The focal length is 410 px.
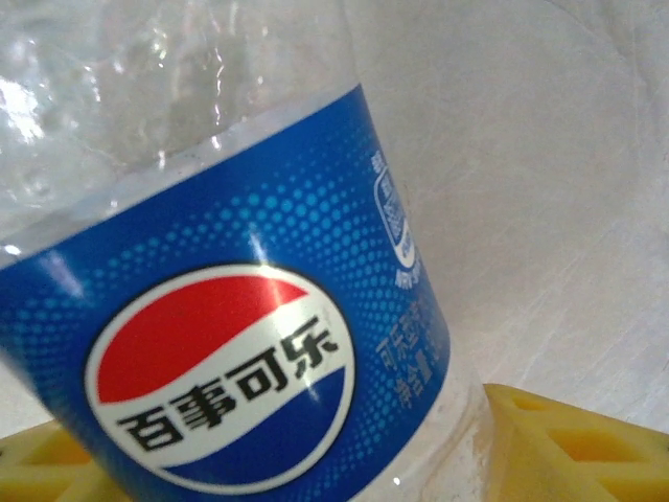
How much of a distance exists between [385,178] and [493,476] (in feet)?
0.205

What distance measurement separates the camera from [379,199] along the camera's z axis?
0.062m

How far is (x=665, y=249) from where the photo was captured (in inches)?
4.76

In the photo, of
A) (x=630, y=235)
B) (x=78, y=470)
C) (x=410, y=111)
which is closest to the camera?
(x=78, y=470)

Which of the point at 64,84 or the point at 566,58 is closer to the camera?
the point at 64,84

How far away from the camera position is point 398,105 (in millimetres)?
91

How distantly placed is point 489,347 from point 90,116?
115mm

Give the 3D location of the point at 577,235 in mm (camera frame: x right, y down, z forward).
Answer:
(69, -5, 113)

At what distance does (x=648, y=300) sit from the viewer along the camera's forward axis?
0.127 meters

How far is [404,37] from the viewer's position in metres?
0.086

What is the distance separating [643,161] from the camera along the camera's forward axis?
109mm

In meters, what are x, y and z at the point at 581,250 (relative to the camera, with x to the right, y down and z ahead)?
(0.072, -0.001, 0.115)

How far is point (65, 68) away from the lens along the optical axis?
0.073 meters

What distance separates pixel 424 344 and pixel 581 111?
7.6cm

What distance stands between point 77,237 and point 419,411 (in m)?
0.054

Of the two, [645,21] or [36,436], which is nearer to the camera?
[36,436]

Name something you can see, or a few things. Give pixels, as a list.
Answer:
- clear plastic bottle [240, 345]

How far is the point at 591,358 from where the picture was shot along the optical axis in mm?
131
